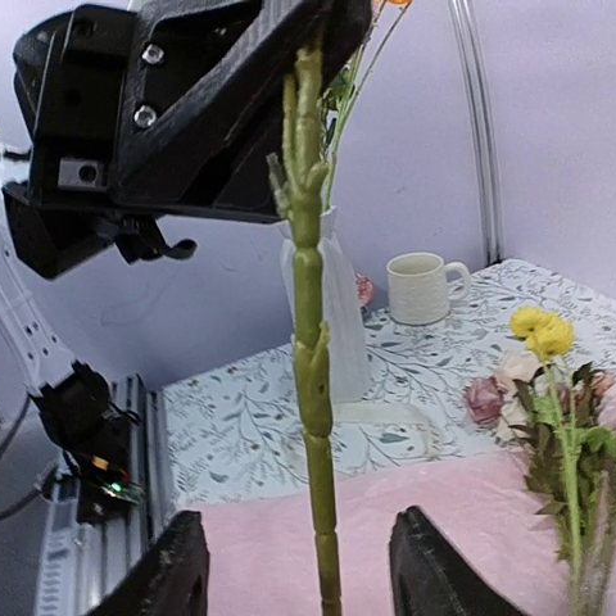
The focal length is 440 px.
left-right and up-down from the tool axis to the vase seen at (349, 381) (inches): 3 to the right and 8 down
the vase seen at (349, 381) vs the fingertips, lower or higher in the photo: higher
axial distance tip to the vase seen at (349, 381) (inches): 14
